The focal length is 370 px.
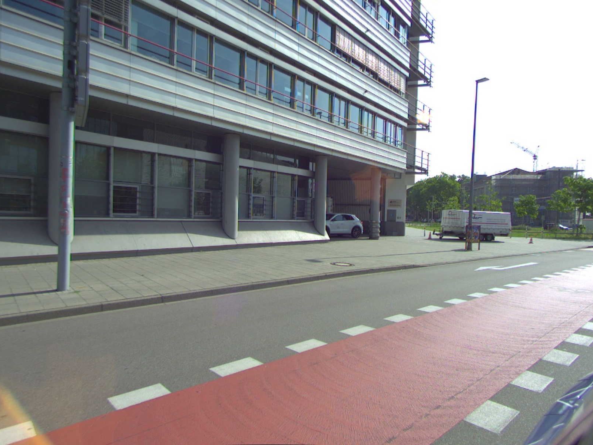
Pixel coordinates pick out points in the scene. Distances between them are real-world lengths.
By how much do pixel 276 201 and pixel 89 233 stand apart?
27.8ft

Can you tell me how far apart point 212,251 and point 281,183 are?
7.17m

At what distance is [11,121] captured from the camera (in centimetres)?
894

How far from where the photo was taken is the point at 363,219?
2967cm

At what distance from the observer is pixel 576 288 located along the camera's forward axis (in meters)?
8.73

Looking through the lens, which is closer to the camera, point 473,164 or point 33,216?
point 33,216

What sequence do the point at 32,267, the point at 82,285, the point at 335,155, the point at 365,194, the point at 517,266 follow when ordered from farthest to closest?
1. the point at 365,194
2. the point at 335,155
3. the point at 517,266
4. the point at 32,267
5. the point at 82,285

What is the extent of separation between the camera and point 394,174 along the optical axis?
92.0 feet

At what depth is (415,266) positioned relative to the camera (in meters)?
12.2

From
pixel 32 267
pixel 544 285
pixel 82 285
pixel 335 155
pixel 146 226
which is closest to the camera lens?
pixel 82 285

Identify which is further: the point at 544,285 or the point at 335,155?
the point at 335,155

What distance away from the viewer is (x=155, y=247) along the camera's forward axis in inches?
447

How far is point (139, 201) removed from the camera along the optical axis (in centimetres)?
1187

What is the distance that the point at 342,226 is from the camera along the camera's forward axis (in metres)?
23.3

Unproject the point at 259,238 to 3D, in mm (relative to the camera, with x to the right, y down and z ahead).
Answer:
(-1541, 621, 15041)

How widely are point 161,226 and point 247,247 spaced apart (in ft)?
11.3

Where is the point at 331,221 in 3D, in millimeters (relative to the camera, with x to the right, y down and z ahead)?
(2127, -82, 22832)

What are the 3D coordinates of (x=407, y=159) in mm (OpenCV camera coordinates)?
(8534, -4719, 29073)

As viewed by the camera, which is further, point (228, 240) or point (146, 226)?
point (228, 240)

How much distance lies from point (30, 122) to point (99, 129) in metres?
1.88

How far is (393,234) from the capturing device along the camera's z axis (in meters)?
28.7

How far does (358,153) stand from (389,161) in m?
3.77

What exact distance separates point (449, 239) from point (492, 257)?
953 centimetres
